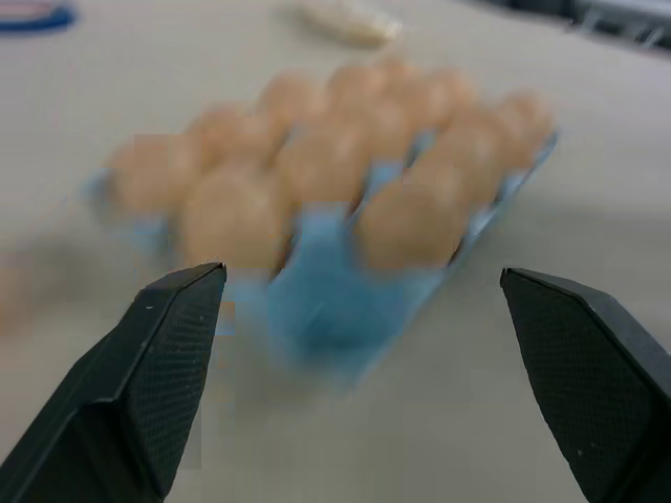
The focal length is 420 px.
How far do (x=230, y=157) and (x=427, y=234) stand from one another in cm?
9.0

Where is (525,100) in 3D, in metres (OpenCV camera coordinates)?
(0.118, -0.095, 0.254)

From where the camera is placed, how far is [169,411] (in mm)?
68

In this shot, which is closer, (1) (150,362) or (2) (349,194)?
(1) (150,362)

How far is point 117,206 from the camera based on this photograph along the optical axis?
0.533 feet

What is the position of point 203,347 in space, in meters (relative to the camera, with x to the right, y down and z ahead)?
(-0.027, 0.020, 0.086)

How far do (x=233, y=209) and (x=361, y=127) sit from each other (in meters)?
0.082

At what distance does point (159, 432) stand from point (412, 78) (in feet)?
0.791

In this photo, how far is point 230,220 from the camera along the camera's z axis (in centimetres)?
14.6

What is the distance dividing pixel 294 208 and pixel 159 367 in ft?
0.347

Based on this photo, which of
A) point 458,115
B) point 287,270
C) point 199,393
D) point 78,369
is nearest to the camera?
point 78,369

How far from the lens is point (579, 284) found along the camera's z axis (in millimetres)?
78

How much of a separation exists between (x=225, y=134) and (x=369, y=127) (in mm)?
67

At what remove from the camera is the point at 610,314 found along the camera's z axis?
0.224 feet

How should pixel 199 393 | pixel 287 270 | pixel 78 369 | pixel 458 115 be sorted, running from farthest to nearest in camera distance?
pixel 458 115 > pixel 287 270 > pixel 199 393 > pixel 78 369

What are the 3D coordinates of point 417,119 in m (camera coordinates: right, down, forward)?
(0.046, -0.075, 0.231)

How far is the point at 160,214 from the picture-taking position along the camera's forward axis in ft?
0.537

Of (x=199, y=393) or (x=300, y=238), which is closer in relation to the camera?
(x=199, y=393)

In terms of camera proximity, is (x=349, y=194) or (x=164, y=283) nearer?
(x=164, y=283)

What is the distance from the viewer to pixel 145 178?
16.0cm

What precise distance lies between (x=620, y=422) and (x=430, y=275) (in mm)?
98

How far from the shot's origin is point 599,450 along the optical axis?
0.215ft

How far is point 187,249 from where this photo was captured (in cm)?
15.4
